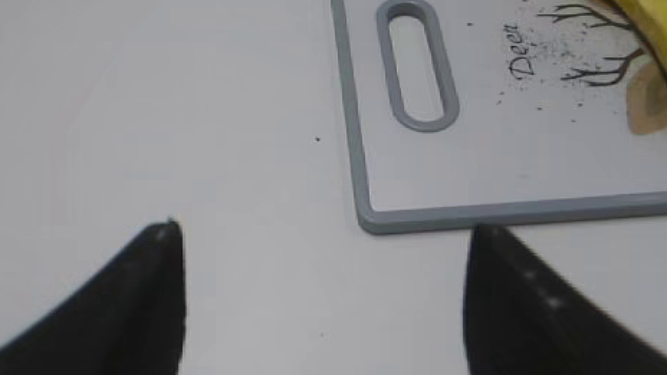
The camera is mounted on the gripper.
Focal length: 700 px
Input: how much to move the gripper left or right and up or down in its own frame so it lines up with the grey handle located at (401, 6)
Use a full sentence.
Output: The in-plane displacement from the gripper axis to the grey handle located at (401, 6) amounts to 5.5 cm right and 3.9 cm down.
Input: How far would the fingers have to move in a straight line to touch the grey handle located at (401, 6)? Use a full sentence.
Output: The separation between the fingertips and the grey handle located at (401, 6) measures 36.0 cm.
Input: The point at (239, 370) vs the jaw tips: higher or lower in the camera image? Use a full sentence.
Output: The point at (239, 370) is lower in the camera image.
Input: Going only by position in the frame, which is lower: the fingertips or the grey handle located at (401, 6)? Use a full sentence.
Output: The fingertips are lower in the frame.
